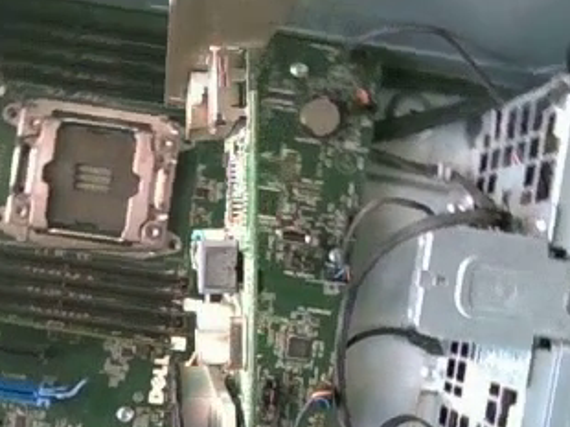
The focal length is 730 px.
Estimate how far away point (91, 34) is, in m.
0.381
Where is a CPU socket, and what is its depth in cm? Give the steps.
Pixel: (92, 164)
Edges: (14, 168), (171, 187)
Apparent size = sqrt((171 - 14)^2 + (187 - 168)^2) = 158 px
Actual size: about 8.3 cm
Distance = focal length * actual size / apparent size = 730 * 8.3 / 158 = 38.3 cm
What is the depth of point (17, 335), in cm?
38.3
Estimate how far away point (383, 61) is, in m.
0.391
